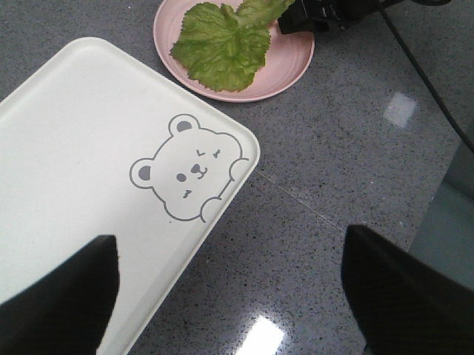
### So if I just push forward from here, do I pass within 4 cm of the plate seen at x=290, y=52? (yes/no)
No

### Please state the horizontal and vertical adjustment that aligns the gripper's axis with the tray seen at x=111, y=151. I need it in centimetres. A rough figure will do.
Left: 12 cm and down: 6 cm

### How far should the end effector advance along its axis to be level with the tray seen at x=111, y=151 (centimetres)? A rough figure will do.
28 cm

